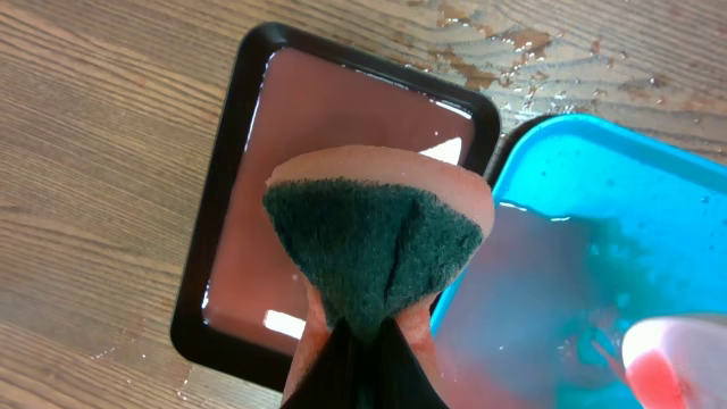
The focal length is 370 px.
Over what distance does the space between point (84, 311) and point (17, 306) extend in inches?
2.62

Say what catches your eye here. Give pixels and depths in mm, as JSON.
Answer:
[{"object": "turquoise tray", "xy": [591, 228], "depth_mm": 295}, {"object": "dark red tray", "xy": [331, 126], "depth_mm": 292}]

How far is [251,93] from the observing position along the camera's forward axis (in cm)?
28.4

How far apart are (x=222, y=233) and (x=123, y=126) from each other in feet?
0.397

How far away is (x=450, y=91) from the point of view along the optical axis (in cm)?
27.0

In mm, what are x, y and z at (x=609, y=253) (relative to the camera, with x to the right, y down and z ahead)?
(199, 40, 298)

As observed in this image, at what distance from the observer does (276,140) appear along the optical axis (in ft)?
0.974

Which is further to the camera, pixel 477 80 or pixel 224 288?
pixel 224 288

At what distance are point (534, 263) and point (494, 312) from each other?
0.054 metres

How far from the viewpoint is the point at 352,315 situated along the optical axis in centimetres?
9.2

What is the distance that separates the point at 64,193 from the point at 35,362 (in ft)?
0.591

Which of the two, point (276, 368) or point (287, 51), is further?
point (276, 368)

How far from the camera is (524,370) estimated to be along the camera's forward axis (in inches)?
12.75

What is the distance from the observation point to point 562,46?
273 millimetres

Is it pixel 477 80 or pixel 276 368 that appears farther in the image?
pixel 276 368

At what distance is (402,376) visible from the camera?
0.064 meters

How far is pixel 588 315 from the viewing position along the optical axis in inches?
12.17

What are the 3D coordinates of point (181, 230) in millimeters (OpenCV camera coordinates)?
(-161, 22, 321)
